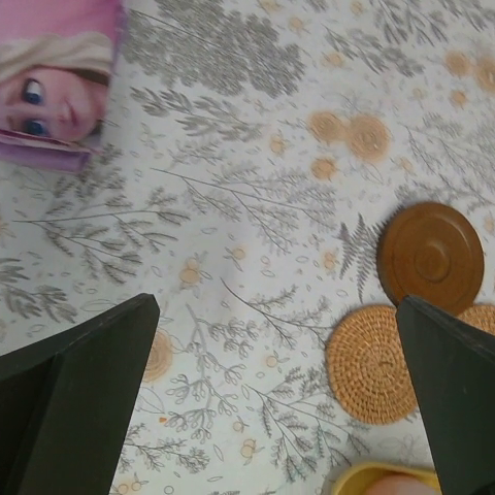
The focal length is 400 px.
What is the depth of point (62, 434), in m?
0.09
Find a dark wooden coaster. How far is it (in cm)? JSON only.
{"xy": [429, 250], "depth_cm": 36.3}
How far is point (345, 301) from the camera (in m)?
0.34
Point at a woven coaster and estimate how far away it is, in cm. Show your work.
Pixel: (367, 368)
Edges: (354, 312), (380, 424)
Span in pixels = sqrt((380 - 354)**2 + (424 - 312)**2) = 115 px
Real span ~ 9.4 cm
Distance = focal length * real span / span in pixels = 400 * 9.4 / 115 = 32.7 cm
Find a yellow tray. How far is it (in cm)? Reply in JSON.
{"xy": [360, 476], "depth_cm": 32.2}
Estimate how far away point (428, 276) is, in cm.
35.8
